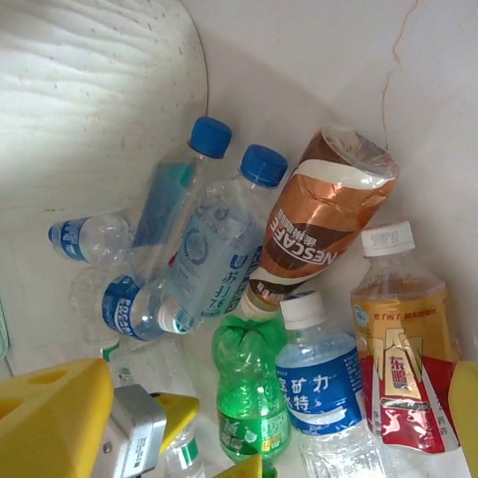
Moving from the green bottle near column 254, row 425 to the blue-labelled bottle near column 176, row 188, does the horizontal pixel coordinate increase? Answer: No.
If the green bottle near column 254, row 425 and the blue-labelled bottle near column 176, row 188 were packed in a box in reverse order from how the photo shows them, which side would the green bottle near column 254, row 425 be on, right or left? Answer: Left.
Ranked by vertical place in the image, with rank 1 nearest the top edge, which of the blue-labelled bottle near column 176, row 188 or the green bottle near column 254, row 425 has the lower-numbered rank? Answer: The blue-labelled bottle.
